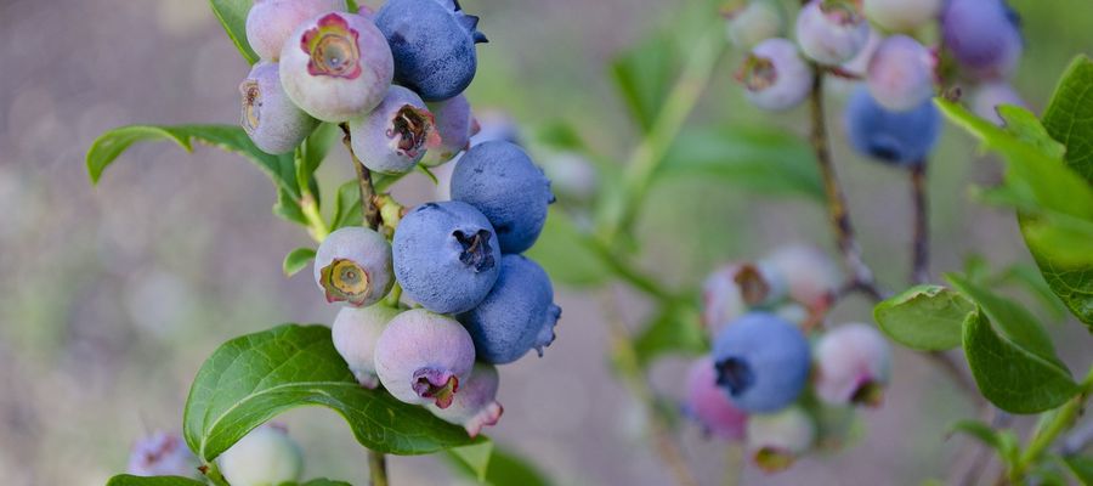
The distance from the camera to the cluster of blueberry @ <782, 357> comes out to 25 centimeters.
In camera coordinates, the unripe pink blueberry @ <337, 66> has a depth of 19 centimeters.
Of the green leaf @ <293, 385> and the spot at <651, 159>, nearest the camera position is the green leaf @ <293, 385>.
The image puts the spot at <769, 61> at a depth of 25 centimeters.
